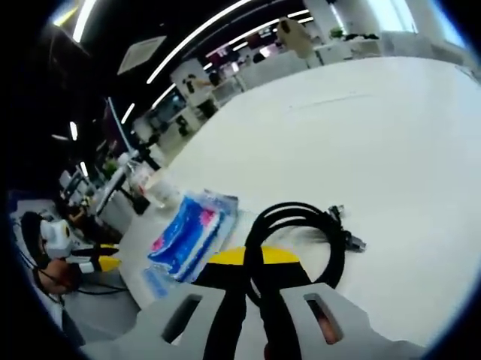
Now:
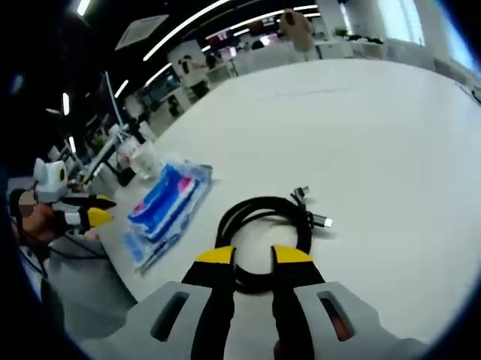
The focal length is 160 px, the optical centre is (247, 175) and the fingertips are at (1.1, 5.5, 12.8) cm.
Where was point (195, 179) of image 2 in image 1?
[220, 212]
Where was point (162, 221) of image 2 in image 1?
[187, 260]
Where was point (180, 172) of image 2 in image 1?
[201, 204]
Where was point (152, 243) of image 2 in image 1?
[179, 282]
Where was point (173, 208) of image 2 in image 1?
[198, 245]
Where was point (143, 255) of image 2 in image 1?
[169, 294]
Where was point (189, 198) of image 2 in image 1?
[215, 233]
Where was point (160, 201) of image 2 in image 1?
[182, 237]
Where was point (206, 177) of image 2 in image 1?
[232, 209]
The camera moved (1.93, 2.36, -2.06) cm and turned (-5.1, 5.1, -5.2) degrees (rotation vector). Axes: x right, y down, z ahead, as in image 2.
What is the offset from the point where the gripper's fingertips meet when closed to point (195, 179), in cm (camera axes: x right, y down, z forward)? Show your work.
In image 1: (220, 212)
Lens distortion: small
With the camera's turn undone = (220, 212) rotated by (5.1, -5.1, 5.2) degrees = (203, 195)
Shift in y = 195 − 179 = 16 px
Pixels from centre = 195 − 175 = 20 px
Depth = (focal length × move down − pixels from centre × move ahead) / shift = (160 × 2.36 − 20 × (-2.06)) / 16 = (377.6 − (-41.2)) / 16 = 418.8 / 16 = 26.2 cm
Right of the camera ≈ -8.9 cm
Down from the camera ≈ 0.6 cm
Offset = (right, down, depth) − fingertips = (-8.9, 0.6, 26.2) − (1.1, 5.5, 12.8) = (-10.0, -4.9, 13.4) cm
Would the fingertips close on that exact spot? no
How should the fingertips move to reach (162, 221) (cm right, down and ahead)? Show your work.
In image 1: (187, 260)
Lens distortion: too large to triangulate
Depth by eye ≈ 21.7 cm
Right of the camera ≈ -13.3 cm
Down from the camera ≈ 7.2 cm
Offset = (right, down, depth) − fingertips = (-13.3, 7.2, 21.7) − (1.1, 5.5, 12.8) = (-14.4, 1.7, 8.9) cm
Would the fingertips close on that exact spot? no
